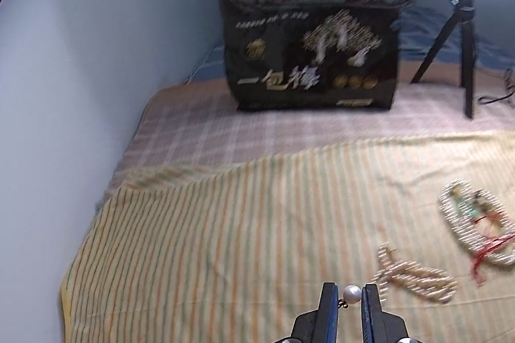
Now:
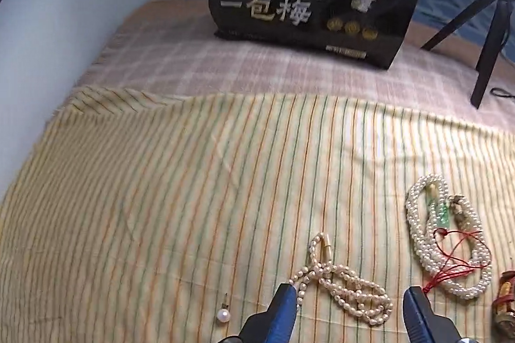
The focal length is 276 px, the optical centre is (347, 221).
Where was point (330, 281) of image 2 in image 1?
[401, 276]
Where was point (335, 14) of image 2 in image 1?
[338, 72]
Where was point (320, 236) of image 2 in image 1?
[384, 246]
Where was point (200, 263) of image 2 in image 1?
[294, 287]
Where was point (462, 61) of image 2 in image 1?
[448, 83]
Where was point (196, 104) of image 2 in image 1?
[250, 168]
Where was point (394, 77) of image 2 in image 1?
[399, 114]
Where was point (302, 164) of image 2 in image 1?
[353, 197]
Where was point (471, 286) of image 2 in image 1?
[508, 255]
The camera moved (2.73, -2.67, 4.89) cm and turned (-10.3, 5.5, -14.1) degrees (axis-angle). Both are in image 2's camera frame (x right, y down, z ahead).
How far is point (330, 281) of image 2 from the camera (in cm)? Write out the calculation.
Match in image 1: (401, 276)
Lens distortion: small
Corrected for the turn = (401, 276) rotated by (10.3, -5.5, 14.1) degrees = (365, 234)
Disparity in y = 234 - 281 = -47 px
Pixels from centre = 234 - 221 = 13 px
Depth = (focal length × move down - pixels from centre × move ahead) / disparity = (276 × (-2.67) - 13 × 4.89) / (-47) = (-736.92 - 63.57) / (-47) = -800.49 / (-47) = 17.0 cm
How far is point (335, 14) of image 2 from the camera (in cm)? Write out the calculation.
Match in image 1: (338, 72)
Lens distortion: too large to triangulate
Estimated depth ≈ 23.3 cm
